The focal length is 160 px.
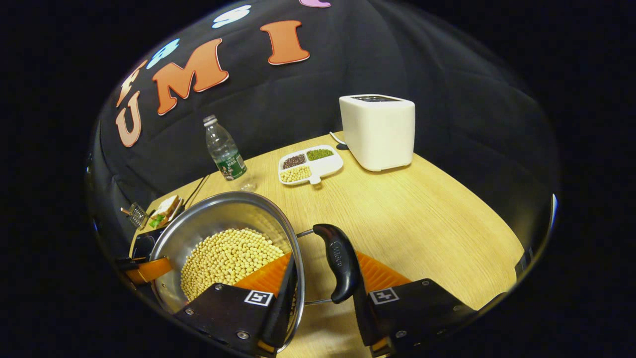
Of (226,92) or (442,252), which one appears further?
(226,92)

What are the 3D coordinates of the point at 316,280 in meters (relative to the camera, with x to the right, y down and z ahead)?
(-0.003, 0.143, 0.171)

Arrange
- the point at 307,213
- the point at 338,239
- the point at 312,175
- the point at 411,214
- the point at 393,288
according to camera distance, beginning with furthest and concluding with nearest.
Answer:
the point at 312,175 > the point at 307,213 > the point at 411,214 > the point at 338,239 > the point at 393,288

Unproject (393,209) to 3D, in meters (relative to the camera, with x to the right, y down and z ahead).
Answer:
(0.127, 0.052, 0.246)

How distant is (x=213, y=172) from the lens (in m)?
0.620

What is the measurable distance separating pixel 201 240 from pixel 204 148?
0.518 m

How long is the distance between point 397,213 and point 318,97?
58.5cm

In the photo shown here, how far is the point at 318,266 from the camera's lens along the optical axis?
0.190 meters

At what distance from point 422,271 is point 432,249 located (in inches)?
1.66

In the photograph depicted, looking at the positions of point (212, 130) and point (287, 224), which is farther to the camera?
point (212, 130)

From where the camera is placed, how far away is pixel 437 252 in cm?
15.6

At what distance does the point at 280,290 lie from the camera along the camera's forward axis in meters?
0.075

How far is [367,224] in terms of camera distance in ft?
0.771

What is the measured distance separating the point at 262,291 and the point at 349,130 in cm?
38.6

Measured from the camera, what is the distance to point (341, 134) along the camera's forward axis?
568 mm

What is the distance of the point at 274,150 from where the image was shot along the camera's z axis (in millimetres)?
580

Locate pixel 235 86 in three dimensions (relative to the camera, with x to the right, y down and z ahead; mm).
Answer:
(-324, -424, 451)

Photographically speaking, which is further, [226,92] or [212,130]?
[226,92]

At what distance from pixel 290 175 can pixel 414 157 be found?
0.322 m

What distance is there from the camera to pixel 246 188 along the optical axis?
36.7cm

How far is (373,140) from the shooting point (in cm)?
28.3

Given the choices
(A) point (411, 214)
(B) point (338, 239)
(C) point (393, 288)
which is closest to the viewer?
(C) point (393, 288)

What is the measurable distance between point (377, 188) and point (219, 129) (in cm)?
36.0
